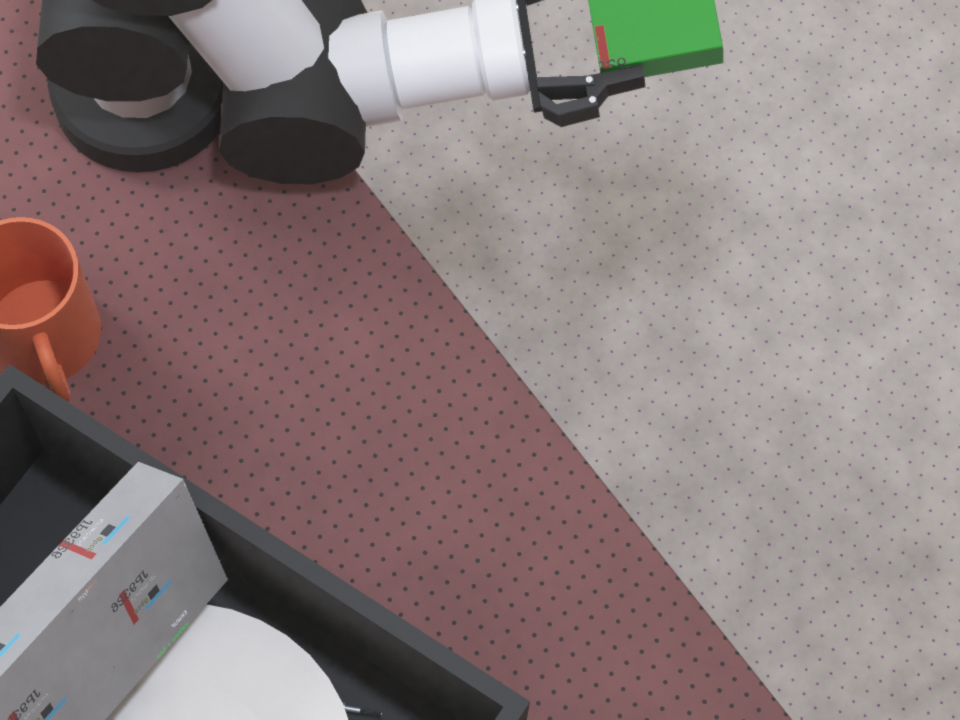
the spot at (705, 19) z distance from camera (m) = 1.42
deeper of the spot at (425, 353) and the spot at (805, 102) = spot at (805, 102)
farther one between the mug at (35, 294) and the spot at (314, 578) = mug at (35, 294)
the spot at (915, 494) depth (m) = 2.20
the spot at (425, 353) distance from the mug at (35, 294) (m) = 0.28
